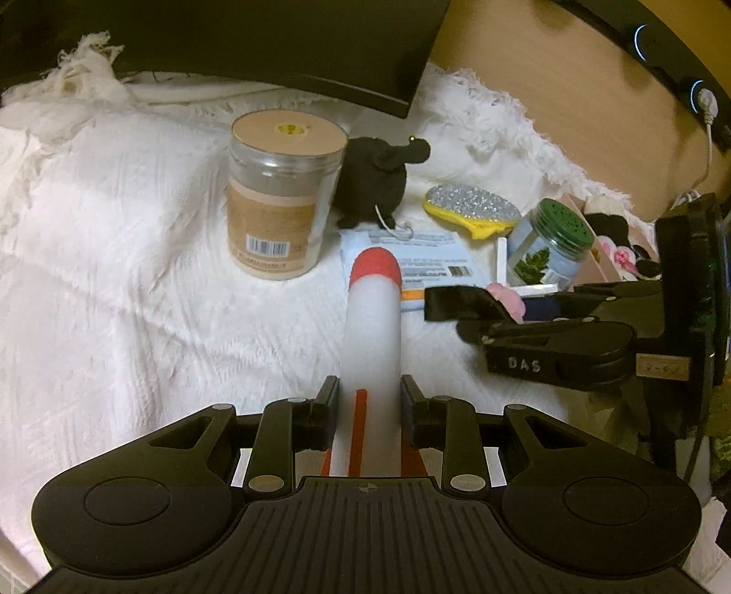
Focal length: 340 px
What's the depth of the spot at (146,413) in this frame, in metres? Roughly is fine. 0.15 m
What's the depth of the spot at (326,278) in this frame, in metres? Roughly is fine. 0.25 m
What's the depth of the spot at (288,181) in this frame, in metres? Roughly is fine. 0.18 m
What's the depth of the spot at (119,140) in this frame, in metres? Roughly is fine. 0.23 m
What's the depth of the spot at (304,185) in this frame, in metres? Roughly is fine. 0.18 m
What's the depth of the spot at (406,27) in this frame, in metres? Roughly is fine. 0.24 m
